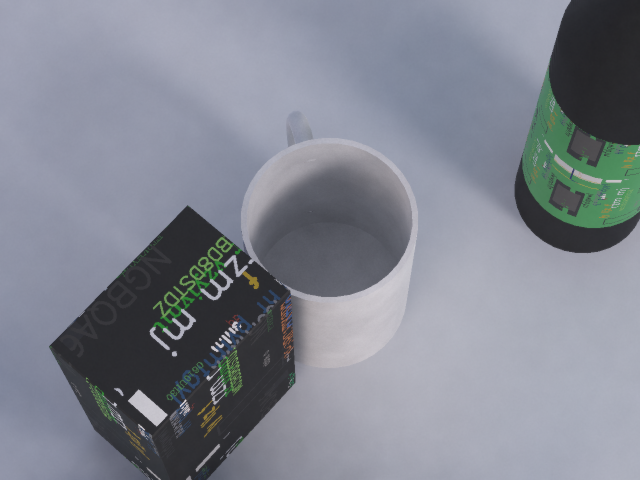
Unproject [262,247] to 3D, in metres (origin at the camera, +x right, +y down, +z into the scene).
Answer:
(-0.032, 0.004, 0.879)

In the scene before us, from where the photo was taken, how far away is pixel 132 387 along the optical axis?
0.712 metres

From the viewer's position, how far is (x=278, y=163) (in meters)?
0.804

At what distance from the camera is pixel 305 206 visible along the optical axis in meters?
0.877

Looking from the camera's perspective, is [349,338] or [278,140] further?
[278,140]

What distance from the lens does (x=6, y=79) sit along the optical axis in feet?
3.093

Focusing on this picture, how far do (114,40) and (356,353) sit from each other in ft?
0.824

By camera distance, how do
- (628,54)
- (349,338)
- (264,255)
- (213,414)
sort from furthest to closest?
(264,255) → (349,338) → (213,414) → (628,54)

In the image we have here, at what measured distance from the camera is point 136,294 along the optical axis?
0.728 metres

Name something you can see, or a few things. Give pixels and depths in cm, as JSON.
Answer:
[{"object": "mug", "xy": [333, 242], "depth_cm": 90.0}]

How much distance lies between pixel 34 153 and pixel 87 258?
7.5 centimetres

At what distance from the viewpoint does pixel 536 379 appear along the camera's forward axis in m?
0.875

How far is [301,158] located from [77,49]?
20.7 cm

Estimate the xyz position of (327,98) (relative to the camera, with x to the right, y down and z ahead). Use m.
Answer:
(0.004, -0.085, 0.938)

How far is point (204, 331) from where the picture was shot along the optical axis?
72.1 centimetres

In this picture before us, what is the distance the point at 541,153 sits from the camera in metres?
0.826

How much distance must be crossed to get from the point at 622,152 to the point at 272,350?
0.651ft

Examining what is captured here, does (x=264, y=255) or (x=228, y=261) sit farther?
(x=264, y=255)
